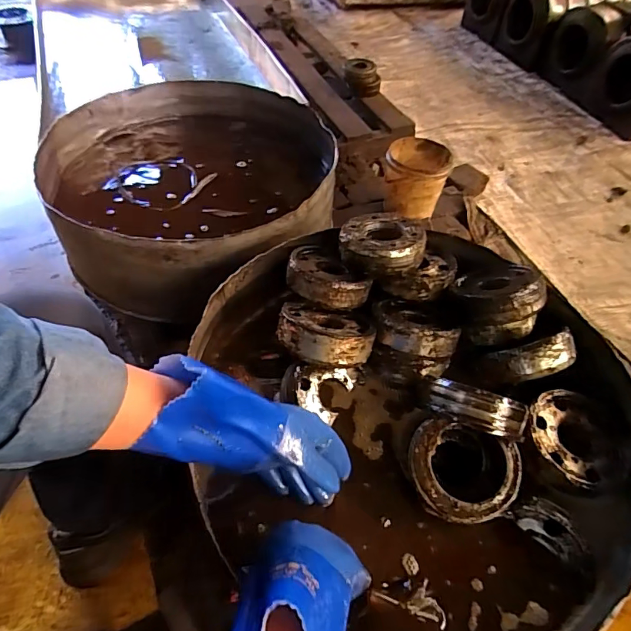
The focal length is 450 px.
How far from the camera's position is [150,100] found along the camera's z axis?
953 mm

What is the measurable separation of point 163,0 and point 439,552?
2.03m

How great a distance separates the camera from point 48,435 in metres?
0.31

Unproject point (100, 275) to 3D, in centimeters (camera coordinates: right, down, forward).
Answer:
(-35.6, -6.7, 74.7)

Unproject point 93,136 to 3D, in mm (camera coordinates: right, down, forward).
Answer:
(-454, -366, 924)

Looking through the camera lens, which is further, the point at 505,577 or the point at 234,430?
the point at 505,577

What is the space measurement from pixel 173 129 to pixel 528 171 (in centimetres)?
96.9

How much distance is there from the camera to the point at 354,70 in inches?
50.32

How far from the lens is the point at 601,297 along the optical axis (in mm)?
1031

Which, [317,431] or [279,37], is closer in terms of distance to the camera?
[317,431]

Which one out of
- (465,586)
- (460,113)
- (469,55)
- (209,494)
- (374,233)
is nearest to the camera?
(465,586)

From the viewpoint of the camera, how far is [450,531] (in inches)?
18.93

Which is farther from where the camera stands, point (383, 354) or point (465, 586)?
point (383, 354)

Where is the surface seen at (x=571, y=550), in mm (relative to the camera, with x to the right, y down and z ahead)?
(263, 241, 464)

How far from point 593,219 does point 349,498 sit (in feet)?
3.53

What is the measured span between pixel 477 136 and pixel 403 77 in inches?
14.16

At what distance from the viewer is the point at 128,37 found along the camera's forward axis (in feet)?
5.24

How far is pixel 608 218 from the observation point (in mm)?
1194

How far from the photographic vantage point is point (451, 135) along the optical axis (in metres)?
1.36

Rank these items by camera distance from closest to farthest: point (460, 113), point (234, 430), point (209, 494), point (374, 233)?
point (234, 430), point (209, 494), point (374, 233), point (460, 113)

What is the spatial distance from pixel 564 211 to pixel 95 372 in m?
1.25

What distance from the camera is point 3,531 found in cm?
70.1

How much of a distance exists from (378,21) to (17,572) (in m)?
1.92
